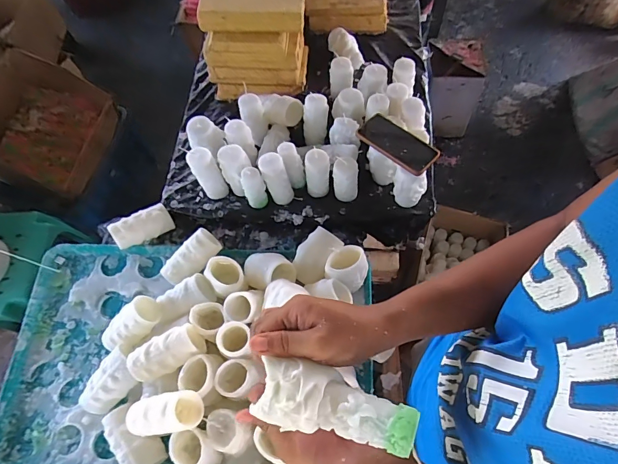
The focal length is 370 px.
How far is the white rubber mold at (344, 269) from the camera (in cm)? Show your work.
Opposite edges: (351, 245), (352, 292)
Actual size ≈ 9.2 cm
Size in the image = √((352 − 351)² + (292 − 245)²) = 47 px
Distance = focal length × actual size ÷ size in the image = 370 × 9.2 ÷ 47 = 72.4 cm
